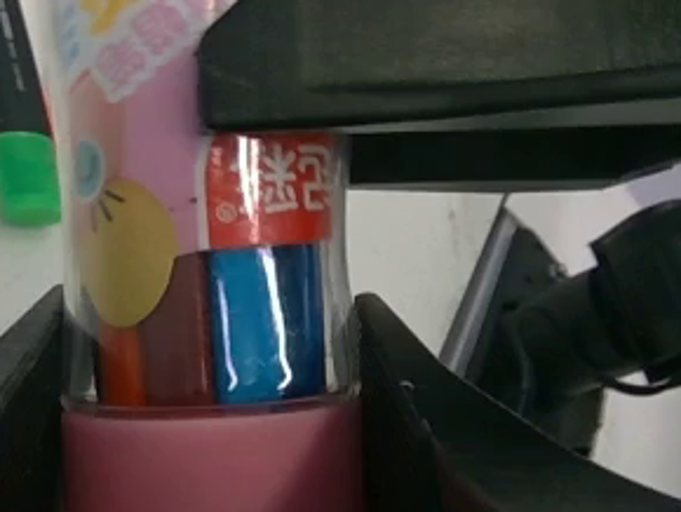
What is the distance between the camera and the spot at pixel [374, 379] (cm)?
about 11.9 centimeters
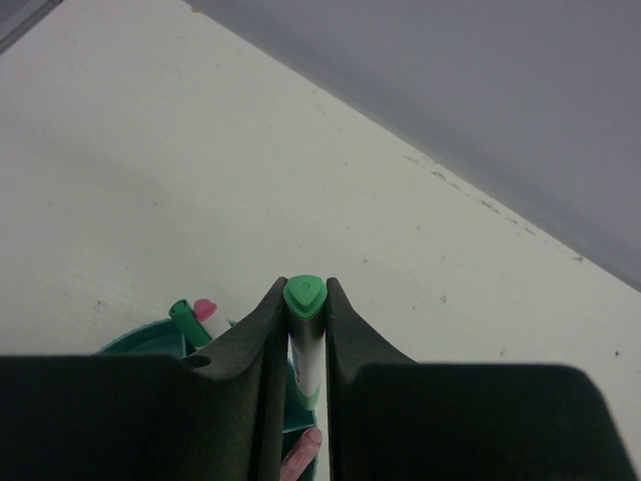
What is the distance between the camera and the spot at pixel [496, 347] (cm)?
about 42.2 centimeters
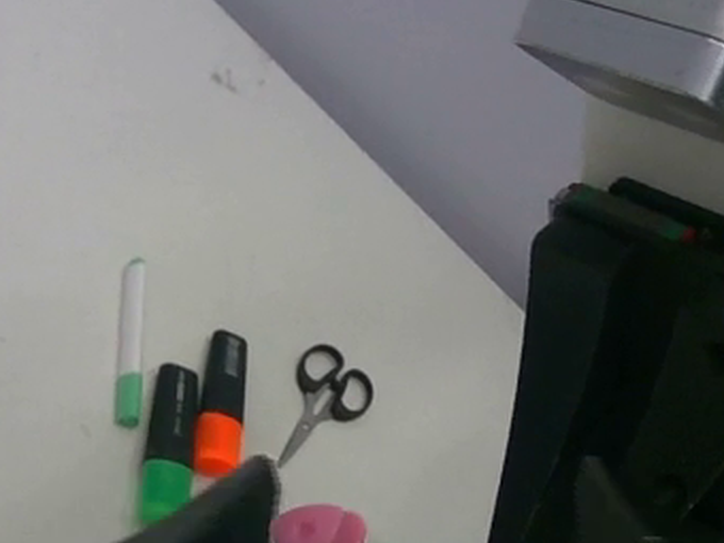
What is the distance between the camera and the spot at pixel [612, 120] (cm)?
about 17.2 centimeters
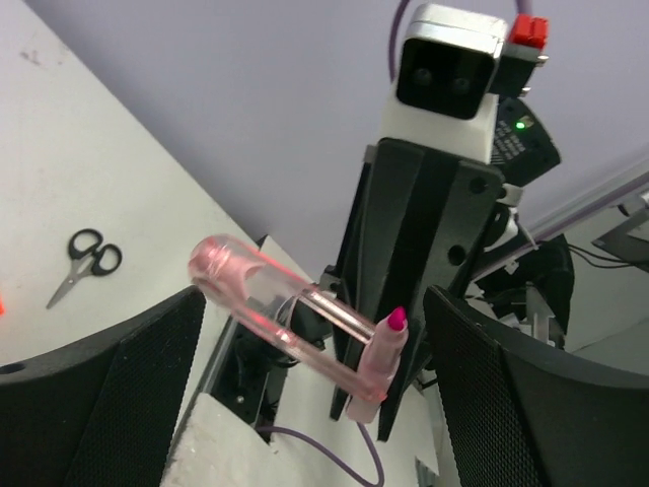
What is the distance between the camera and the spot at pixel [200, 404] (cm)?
about 45.5 centimeters
